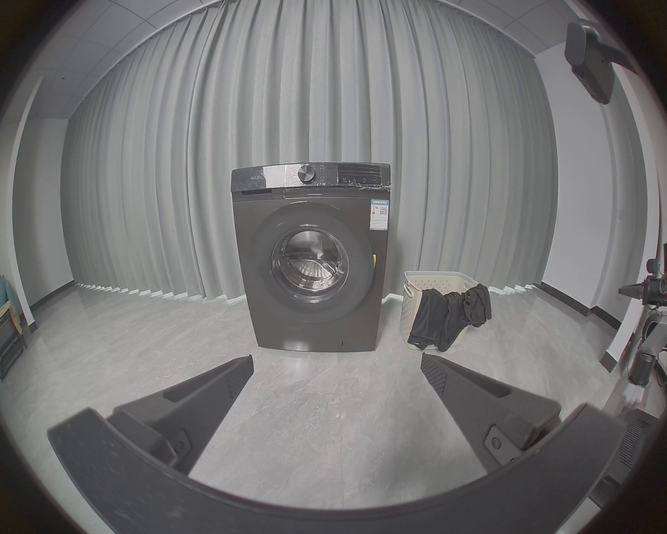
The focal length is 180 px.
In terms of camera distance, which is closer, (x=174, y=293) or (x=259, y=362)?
(x=259, y=362)

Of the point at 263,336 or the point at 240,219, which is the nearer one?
the point at 240,219

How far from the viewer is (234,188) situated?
1.908 ft

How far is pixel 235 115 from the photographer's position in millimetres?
868

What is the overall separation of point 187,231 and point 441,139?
1945 mm

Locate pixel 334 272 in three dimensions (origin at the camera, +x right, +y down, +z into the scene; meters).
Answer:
(0.005, 0.021, 0.720)

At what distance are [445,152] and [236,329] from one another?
1.773 metres

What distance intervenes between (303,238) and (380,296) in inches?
15.21

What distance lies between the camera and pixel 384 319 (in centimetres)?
110.7

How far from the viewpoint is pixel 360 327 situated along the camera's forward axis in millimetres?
775

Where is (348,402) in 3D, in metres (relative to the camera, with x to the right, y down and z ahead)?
(0.061, 0.516, 0.589)

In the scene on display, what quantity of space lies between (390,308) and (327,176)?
982mm

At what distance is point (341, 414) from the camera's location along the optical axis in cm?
54.0

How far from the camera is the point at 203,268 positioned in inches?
47.30

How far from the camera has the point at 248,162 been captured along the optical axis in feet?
3.390

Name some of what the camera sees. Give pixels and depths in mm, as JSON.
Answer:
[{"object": "machine", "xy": [313, 257], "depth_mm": 735}]

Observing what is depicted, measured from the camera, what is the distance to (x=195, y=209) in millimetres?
1065

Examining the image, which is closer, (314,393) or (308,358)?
(314,393)
